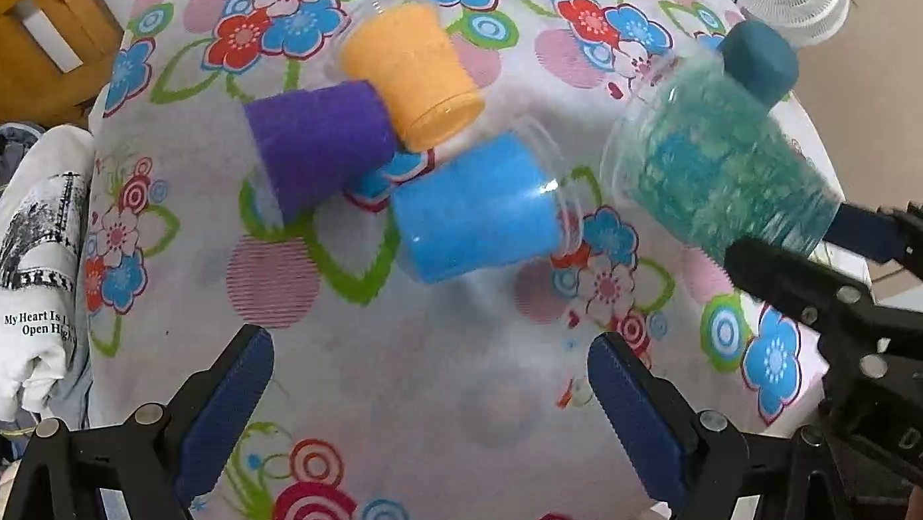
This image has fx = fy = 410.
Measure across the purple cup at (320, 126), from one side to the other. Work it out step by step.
True span ~ 5.6 cm
Edge pixels: (307, 90), (343, 190)
Span in the image = sqrt((343 - 307)**2 + (190 - 90)**2) = 106 px
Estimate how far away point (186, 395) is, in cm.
7.3
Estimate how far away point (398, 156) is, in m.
0.25
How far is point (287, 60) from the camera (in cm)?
27.8
